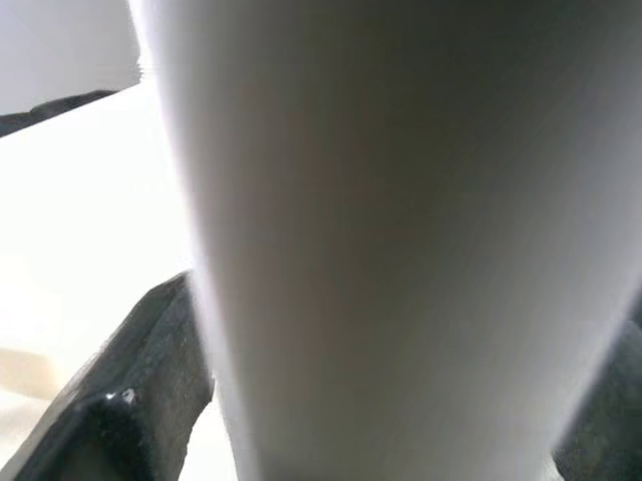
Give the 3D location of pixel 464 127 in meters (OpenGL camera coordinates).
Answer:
(0.013, 0.010, -0.038)

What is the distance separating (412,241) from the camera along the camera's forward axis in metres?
0.043

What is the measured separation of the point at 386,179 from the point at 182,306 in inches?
1.68

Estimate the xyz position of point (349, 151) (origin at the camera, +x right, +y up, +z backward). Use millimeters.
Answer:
(3, 8, -40)

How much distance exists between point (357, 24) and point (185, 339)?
0.052m

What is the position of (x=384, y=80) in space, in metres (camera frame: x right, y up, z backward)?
(0.006, 0.014, -0.037)

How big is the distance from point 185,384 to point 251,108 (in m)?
0.046

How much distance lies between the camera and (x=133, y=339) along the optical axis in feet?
0.194

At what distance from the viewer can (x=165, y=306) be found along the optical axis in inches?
2.56

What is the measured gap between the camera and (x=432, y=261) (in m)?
0.044

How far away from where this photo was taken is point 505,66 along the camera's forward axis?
0.117 ft

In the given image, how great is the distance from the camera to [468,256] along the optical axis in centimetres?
4.4

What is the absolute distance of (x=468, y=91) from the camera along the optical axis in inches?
1.44

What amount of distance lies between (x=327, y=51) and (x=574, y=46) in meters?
0.022

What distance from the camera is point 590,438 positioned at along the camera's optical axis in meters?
0.061

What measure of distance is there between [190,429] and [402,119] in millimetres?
61

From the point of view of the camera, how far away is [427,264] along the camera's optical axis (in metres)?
0.044
